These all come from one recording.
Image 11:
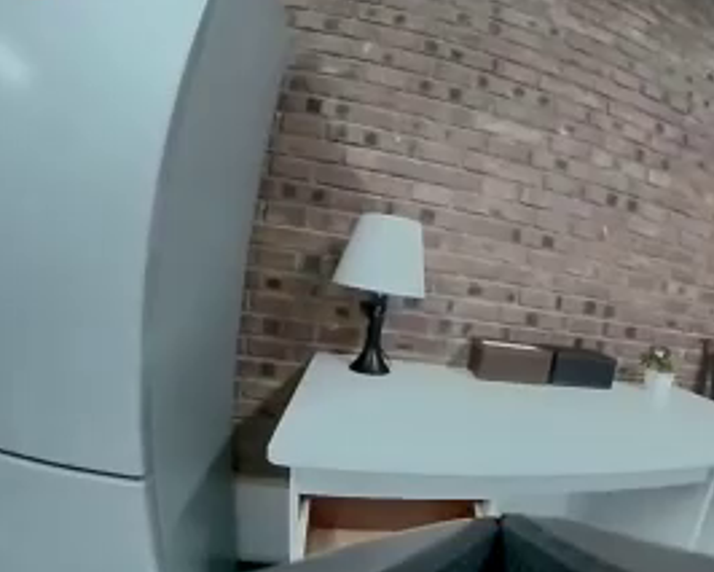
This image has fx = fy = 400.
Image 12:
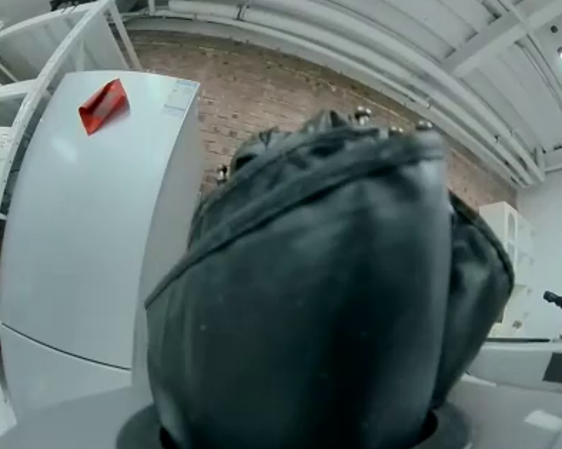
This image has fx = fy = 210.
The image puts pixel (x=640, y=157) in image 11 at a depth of 108cm.
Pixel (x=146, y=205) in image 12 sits 52cm from the camera.
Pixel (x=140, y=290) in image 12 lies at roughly 51cm from the camera.
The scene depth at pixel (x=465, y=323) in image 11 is 111cm.
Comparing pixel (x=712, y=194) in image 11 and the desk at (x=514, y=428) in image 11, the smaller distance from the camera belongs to the desk at (x=514, y=428) in image 11.
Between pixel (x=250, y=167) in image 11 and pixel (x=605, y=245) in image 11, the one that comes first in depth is pixel (x=250, y=167) in image 11.
